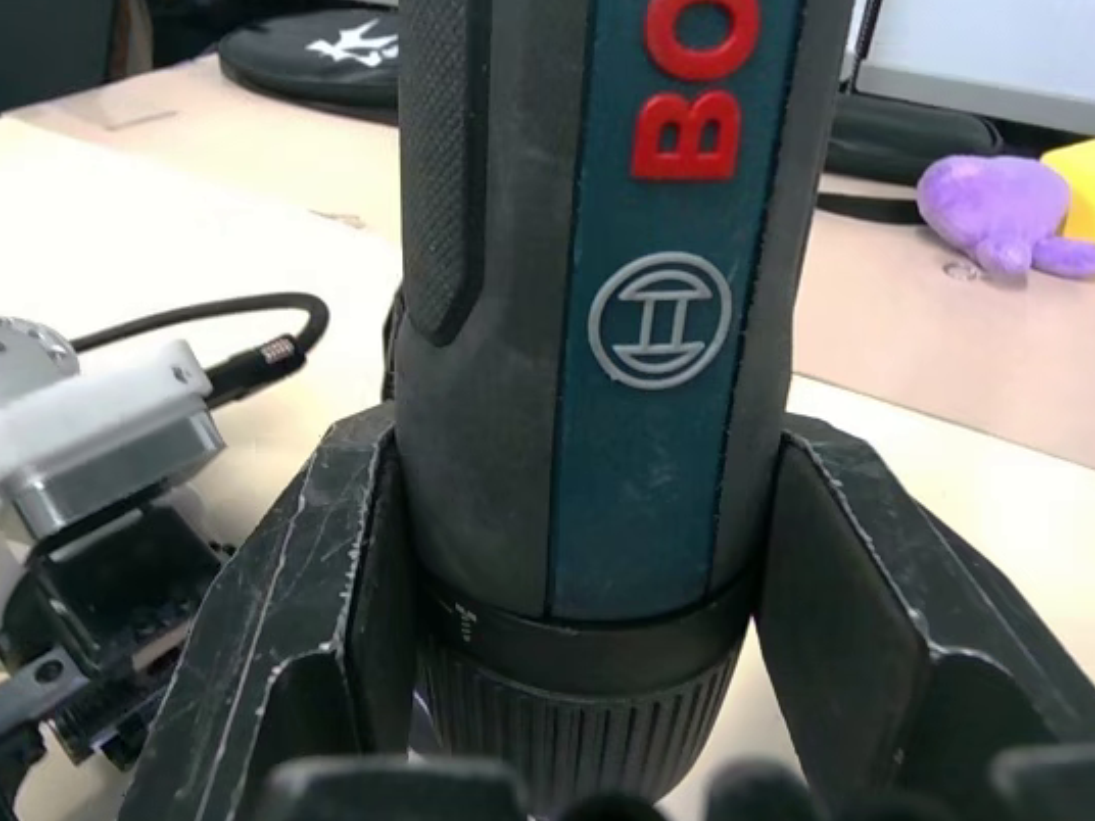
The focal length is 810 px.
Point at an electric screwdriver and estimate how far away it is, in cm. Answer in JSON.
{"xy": [628, 13], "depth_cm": 5.6}
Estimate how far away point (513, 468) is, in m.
0.068
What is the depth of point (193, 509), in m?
0.206
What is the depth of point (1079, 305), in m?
0.420
